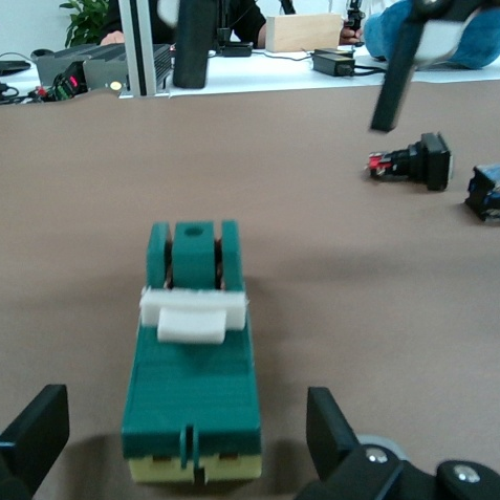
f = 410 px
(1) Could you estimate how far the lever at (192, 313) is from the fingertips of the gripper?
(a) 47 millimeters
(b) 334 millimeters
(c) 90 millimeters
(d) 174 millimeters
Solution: a
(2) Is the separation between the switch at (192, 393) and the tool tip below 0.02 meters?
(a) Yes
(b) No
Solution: b
